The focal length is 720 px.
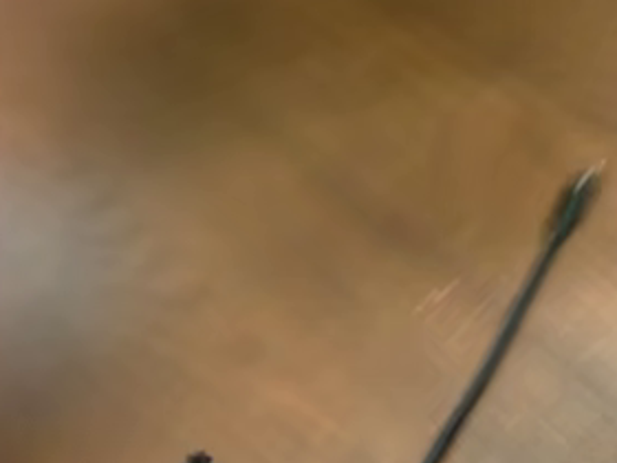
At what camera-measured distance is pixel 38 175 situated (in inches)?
18.45

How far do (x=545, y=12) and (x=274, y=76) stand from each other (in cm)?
14.2

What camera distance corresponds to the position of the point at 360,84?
0.34 m

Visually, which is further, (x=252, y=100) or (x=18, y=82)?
(x=18, y=82)

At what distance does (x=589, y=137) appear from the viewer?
10.69 inches

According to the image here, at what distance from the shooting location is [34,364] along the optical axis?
17.02 inches

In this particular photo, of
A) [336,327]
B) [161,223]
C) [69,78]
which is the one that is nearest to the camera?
[336,327]

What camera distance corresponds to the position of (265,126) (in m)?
0.37

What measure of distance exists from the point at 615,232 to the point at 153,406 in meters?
0.24

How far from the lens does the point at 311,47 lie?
36.4cm

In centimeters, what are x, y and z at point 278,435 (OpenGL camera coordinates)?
(-1.2, -9.1, -32.5)

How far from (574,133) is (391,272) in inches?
3.81

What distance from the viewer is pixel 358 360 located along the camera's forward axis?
0.31 m

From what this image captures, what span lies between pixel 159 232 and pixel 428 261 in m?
0.16

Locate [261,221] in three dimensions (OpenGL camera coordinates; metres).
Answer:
(-0.022, 0.005, -0.358)

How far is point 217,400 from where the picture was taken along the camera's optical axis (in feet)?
1.15

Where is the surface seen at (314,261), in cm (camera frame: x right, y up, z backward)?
(0.4, -1.4, -33.4)

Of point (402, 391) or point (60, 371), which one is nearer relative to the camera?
point (402, 391)

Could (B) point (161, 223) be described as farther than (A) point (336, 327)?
Yes

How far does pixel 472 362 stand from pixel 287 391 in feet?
0.30

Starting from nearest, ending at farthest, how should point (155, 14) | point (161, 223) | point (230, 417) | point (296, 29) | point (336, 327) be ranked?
1. point (336, 327)
2. point (230, 417)
3. point (296, 29)
4. point (161, 223)
5. point (155, 14)

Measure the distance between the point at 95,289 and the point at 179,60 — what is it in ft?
0.45

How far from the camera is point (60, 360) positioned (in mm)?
420
